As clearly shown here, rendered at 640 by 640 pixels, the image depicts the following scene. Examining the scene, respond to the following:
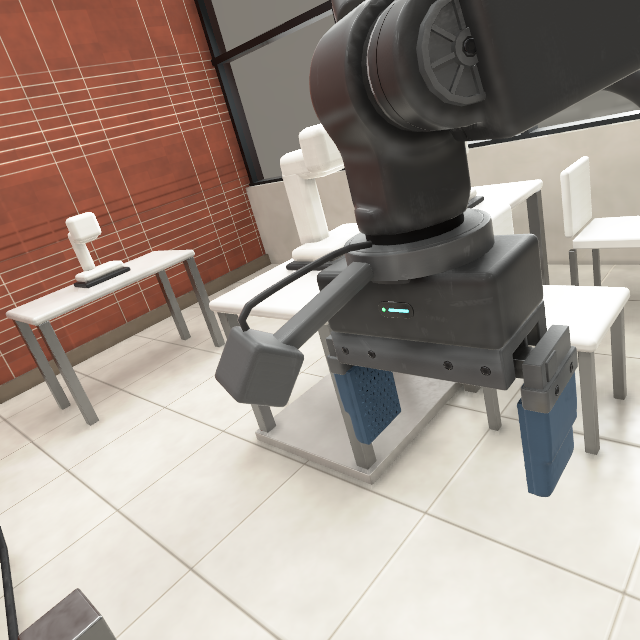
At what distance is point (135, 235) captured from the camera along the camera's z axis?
14.400 feet

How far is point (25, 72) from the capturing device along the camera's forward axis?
3.688 metres

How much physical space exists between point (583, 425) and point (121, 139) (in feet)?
13.433

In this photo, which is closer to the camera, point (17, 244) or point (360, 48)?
point (360, 48)

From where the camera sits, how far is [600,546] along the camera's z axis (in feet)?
4.688

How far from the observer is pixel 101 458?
2606 mm

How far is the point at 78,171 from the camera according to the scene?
400.8 cm

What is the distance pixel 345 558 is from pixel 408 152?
165.8 cm

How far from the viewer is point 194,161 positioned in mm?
4747

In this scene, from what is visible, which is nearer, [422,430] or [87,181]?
[422,430]

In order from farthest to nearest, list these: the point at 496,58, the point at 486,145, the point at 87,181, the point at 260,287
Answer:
1. the point at 87,181
2. the point at 486,145
3. the point at 260,287
4. the point at 496,58

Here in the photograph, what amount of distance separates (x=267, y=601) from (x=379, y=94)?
1.687m

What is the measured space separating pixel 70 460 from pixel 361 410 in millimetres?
2832

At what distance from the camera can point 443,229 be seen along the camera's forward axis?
0.705 ft

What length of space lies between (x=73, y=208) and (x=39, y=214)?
0.858ft

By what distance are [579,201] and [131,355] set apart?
3274mm

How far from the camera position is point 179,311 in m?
3.874

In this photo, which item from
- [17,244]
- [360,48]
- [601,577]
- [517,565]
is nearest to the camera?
[360,48]

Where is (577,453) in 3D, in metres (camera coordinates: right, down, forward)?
(0.923, 0.479, 1.777)

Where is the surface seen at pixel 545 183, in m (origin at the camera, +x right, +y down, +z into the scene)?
(1.459, -0.883, 3.206)

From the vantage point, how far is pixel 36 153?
12.409 ft

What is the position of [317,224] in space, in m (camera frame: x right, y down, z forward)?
(-0.011, -0.420, 2.181)

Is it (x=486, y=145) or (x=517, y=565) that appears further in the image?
(x=486, y=145)
